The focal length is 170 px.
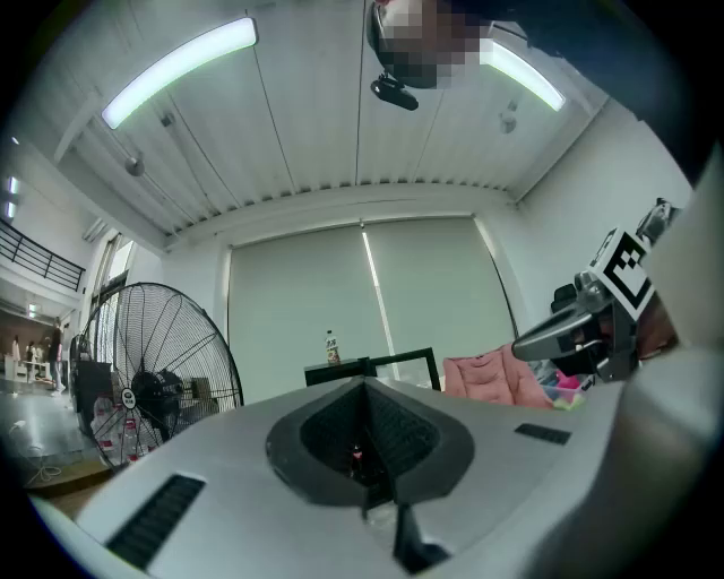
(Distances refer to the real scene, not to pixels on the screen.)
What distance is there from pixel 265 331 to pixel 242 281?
0.703 metres

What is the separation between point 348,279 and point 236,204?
1.721 meters

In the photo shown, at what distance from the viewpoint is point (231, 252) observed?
1.904 metres

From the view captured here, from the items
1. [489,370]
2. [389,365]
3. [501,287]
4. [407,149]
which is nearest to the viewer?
[389,365]

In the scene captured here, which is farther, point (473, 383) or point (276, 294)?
point (276, 294)

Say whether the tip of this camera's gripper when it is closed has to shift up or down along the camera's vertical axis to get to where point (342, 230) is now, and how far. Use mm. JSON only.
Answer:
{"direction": "up", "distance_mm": 812}

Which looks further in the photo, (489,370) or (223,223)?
(223,223)

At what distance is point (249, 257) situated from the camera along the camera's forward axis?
189.1 centimetres

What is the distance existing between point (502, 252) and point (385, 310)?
71.97 inches

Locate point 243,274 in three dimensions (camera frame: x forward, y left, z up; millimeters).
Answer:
(1823, 1439, 205)

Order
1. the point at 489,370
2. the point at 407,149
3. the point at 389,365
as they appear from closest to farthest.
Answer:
1. the point at 389,365
2. the point at 489,370
3. the point at 407,149

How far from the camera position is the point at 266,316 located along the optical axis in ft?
5.552

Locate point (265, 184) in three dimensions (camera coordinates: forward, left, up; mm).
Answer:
(1600, 1102, 1209)

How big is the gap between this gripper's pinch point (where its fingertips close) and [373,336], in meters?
1.628

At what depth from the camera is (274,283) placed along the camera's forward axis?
1.805m

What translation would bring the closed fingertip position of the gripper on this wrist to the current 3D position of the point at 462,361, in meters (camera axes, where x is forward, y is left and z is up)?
(1.173, -0.848, -0.552)

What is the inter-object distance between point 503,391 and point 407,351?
0.948m

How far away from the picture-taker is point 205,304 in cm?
147.5

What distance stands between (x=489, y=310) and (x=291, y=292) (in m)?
2.362

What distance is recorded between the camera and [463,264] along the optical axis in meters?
1.983

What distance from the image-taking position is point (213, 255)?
1.670 metres

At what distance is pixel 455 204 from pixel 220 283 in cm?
320.5

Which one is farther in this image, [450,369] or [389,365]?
[450,369]

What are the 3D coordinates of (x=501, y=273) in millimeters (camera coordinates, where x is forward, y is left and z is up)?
(1958, -1914, 247)

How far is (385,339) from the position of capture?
167.7cm

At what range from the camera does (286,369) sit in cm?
154.6

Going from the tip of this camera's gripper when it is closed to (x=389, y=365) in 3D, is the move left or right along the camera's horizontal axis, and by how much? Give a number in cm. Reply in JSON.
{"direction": "right", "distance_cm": 14.9}
